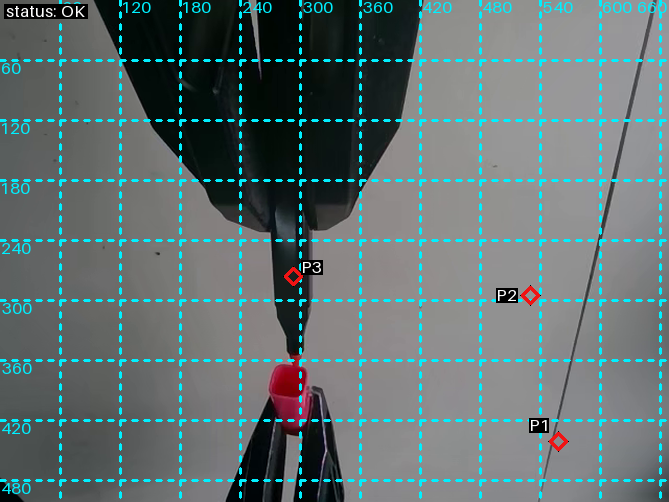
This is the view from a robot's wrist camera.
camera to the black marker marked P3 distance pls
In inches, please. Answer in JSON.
{"value_in": 4.0}
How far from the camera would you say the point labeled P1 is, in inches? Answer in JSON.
{"value_in": 10.3}
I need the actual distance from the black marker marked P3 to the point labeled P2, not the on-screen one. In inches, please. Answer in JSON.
{"value_in": 6.1}
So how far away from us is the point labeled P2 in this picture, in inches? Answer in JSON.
{"value_in": 8.2}
